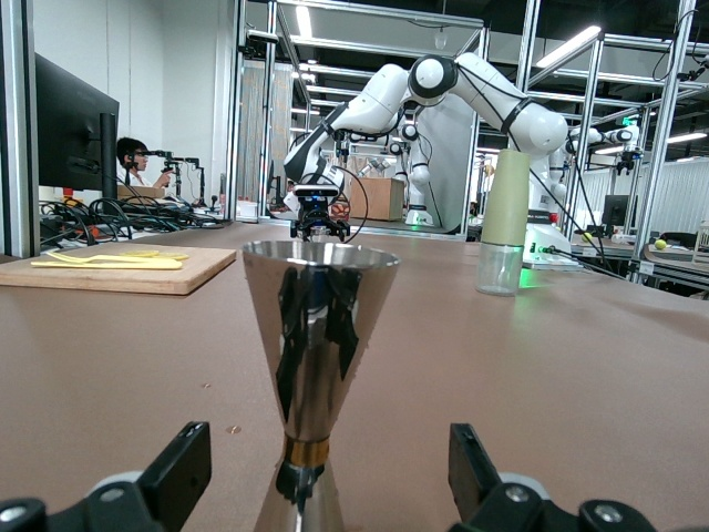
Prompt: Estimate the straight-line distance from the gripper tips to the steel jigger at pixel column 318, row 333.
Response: Around 7.3 centimetres

